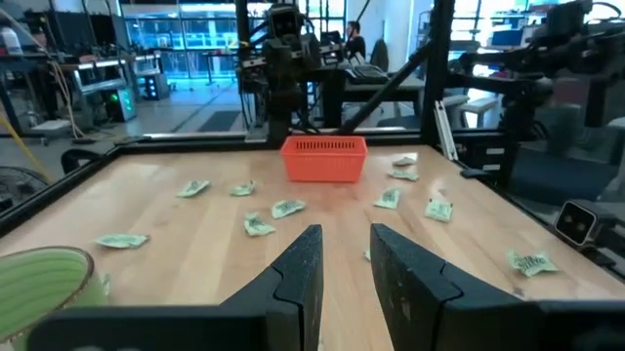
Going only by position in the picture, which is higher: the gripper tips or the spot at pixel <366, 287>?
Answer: the gripper tips
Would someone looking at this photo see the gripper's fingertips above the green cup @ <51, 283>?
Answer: yes
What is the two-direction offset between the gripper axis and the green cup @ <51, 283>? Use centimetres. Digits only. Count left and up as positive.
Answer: (19, -9)
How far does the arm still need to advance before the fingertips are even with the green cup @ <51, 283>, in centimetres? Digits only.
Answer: 8
